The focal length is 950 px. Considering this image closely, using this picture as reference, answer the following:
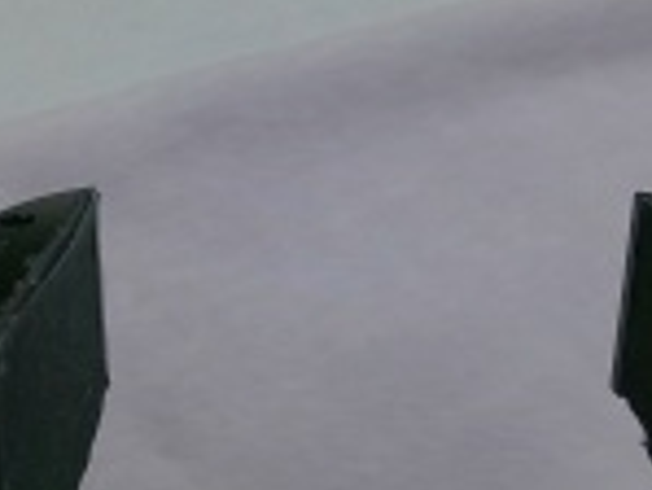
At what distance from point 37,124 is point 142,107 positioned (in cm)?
2.3

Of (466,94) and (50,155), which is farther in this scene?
(466,94)

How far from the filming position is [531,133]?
222 millimetres

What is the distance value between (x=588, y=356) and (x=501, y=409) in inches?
0.98

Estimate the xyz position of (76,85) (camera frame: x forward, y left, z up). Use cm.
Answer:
(18.9, 5.1, 3.2)

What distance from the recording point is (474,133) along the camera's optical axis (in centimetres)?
21.6

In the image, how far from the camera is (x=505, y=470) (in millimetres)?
163

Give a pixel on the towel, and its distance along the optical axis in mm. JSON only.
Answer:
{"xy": [396, 107], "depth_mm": 214}

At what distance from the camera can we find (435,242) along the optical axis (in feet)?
0.626

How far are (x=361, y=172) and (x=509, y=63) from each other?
0.063 m

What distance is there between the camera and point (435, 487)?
0.514 ft

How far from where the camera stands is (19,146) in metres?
0.170

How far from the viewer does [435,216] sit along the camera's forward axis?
0.196 m

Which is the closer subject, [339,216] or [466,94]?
[339,216]

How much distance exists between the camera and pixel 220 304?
0.167 meters

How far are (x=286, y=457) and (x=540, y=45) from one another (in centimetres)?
14.0

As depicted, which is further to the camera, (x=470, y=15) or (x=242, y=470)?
(x=470, y=15)

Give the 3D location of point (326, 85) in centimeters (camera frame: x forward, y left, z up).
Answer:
(21.1, 0.0, 3.6)
